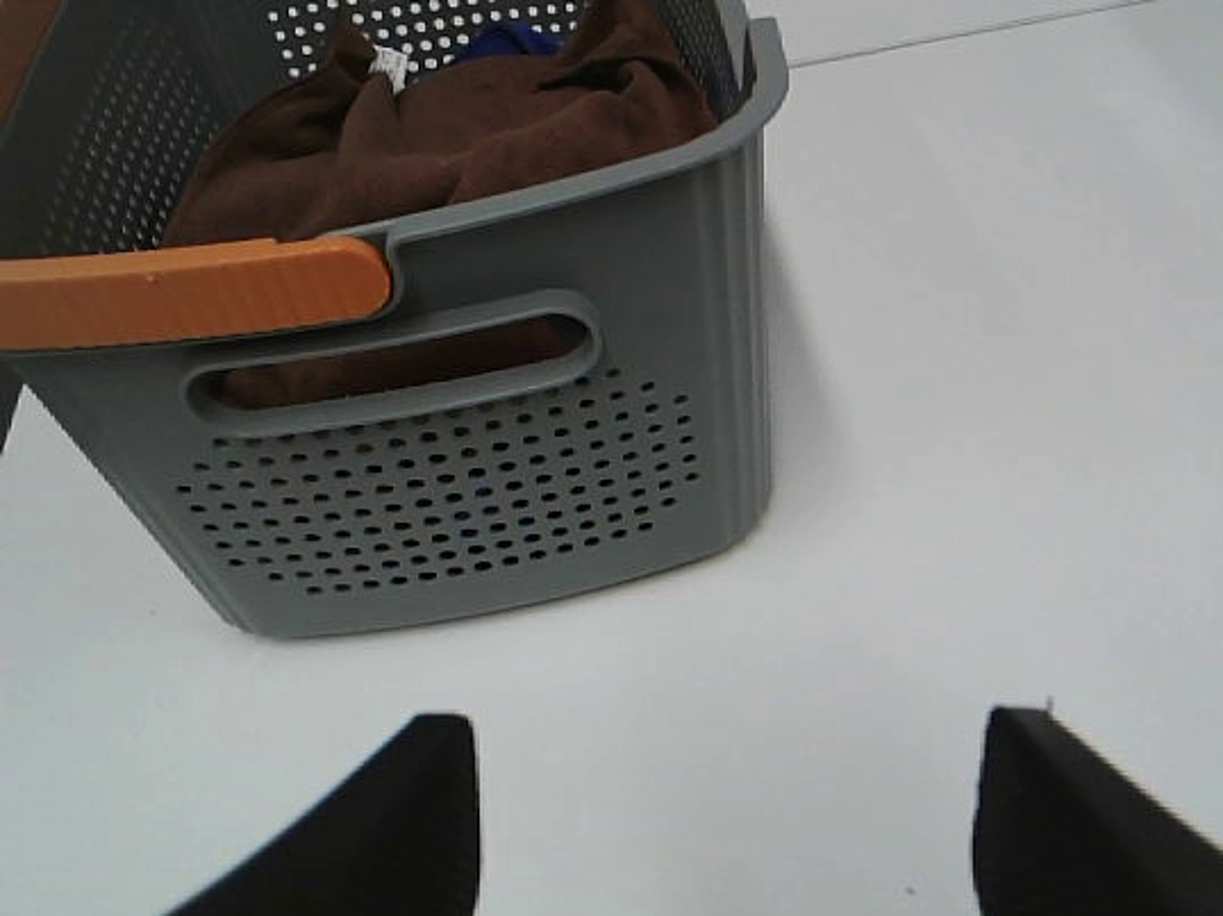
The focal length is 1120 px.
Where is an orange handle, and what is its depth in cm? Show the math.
Position in the image: (194, 292)
Edges: (190, 247), (197, 340)
Span in pixels = sqrt((197 - 190)^2 + (340 - 247)^2) = 93 px
Actual span: about 2.5 cm
Distance from the camera = focal length * actual span / span in pixels = 1120 * 2.5 / 93 = 30.1 cm
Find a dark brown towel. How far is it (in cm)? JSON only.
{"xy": [430, 128], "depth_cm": 49.2}
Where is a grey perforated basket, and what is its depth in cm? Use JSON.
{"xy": [489, 492], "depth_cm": 38.9}
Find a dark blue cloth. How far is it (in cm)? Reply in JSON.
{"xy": [512, 42], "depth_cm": 61.6}
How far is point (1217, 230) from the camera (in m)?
0.571
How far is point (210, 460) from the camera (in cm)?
35.8
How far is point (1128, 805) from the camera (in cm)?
9.5
